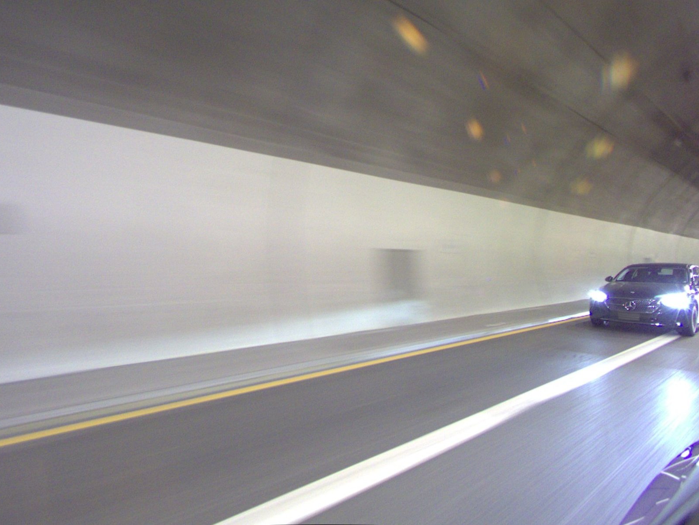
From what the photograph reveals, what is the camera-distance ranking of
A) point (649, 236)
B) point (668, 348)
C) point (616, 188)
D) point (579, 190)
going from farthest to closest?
point (649, 236) > point (616, 188) > point (579, 190) > point (668, 348)

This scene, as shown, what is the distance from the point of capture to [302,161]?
293 inches

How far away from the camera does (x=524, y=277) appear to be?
527 inches

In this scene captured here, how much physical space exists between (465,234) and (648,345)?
456 centimetres

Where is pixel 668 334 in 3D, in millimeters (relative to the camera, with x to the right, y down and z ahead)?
(6520, 1405, 9258)

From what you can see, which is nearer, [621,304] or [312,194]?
[312,194]

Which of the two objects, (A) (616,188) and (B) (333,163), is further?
(A) (616,188)

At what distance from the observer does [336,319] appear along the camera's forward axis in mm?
7985

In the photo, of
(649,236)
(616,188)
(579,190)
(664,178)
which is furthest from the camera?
(649,236)

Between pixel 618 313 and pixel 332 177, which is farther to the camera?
pixel 618 313

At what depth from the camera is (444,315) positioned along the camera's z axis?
33.4ft

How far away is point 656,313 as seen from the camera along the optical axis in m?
9.31

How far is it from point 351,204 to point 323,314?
7.09 ft

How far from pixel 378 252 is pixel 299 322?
2546mm

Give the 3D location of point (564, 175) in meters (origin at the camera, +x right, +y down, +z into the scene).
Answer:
(6.73, -2.63, 13.95)

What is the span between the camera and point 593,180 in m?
15.5

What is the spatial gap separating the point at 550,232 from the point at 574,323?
5.12 m

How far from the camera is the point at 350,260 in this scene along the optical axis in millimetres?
8514

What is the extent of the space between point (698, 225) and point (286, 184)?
107 feet

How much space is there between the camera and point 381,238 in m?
9.15

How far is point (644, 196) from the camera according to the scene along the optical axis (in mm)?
19766

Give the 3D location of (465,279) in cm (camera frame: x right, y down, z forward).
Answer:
(293, 41, 1119)

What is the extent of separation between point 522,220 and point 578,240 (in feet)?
14.6
